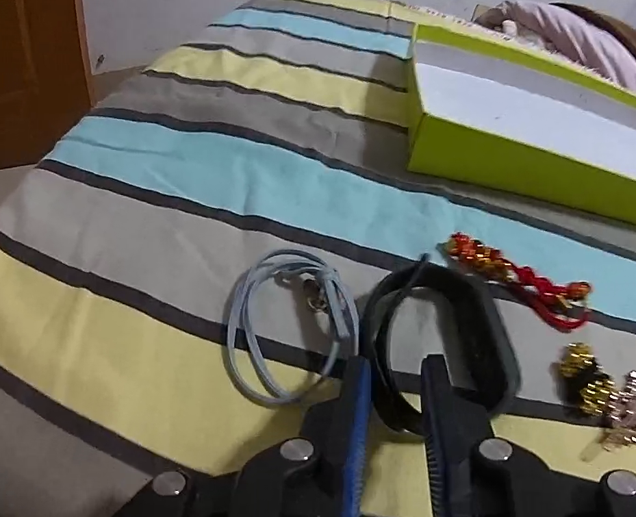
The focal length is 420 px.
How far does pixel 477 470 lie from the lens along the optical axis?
0.225 ft

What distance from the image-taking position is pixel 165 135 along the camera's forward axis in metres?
0.21

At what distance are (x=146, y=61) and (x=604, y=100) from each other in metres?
1.24

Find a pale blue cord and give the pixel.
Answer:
(263, 337)

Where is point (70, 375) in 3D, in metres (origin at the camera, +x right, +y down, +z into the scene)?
(-0.088, 0.040, 0.126)

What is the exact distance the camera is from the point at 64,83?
777mm

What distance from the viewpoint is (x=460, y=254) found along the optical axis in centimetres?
17.1

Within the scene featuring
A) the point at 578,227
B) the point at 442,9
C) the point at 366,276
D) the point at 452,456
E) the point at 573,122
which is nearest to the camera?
the point at 452,456

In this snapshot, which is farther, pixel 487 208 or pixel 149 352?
pixel 487 208

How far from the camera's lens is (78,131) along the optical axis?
0.21 m

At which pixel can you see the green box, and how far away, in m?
[537,172], 0.191 m

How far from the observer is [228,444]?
120 mm

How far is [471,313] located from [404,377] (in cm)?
3.7

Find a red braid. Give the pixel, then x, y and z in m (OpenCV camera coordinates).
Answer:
[508,275], at (0.080, 0.007, 0.164)

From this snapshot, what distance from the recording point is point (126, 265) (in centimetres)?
15.7

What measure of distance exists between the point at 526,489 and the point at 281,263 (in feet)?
0.41

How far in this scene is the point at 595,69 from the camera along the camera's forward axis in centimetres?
49.7

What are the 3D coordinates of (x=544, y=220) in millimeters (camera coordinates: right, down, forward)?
(118, -21, 197)

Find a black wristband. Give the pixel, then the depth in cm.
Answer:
(468, 315), 15.2 cm

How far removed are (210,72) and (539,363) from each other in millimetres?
253

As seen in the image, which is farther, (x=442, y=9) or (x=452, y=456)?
(x=442, y=9)
